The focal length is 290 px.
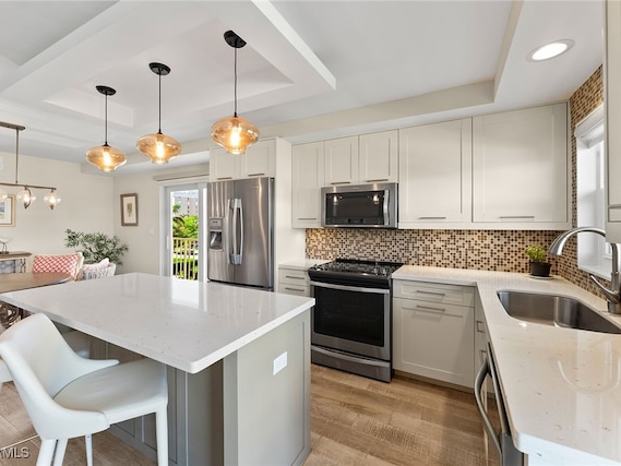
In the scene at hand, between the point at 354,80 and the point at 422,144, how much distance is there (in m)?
0.91

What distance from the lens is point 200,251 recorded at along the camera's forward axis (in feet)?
15.4

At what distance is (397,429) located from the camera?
1937mm

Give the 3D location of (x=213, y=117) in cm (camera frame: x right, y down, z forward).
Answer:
(-95, -113, 282)

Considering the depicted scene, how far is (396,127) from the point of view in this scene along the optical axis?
9.07 feet

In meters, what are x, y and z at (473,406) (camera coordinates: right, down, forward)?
(1.20, 1.29, 2.18)

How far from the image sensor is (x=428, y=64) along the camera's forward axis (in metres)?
2.05

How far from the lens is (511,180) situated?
2405 millimetres

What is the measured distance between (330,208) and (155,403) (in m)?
2.28

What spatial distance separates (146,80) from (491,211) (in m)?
3.10

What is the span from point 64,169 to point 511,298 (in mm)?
6477

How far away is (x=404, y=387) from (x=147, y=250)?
4761 mm

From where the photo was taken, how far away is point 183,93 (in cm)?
264

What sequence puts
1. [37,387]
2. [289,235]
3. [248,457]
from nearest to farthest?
[37,387], [248,457], [289,235]

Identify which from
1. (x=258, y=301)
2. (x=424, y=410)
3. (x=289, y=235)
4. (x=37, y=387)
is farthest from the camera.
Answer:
(x=289, y=235)

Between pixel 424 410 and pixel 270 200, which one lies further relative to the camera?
pixel 270 200

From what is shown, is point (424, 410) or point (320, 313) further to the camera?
point (320, 313)

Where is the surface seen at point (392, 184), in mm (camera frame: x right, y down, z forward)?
(775, -455, 2778)

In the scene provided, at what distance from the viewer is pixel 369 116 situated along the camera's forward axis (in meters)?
2.67

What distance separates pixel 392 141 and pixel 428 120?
0.35m

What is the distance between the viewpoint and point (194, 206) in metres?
4.84

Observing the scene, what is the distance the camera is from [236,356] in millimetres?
1156

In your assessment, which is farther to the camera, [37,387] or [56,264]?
[56,264]
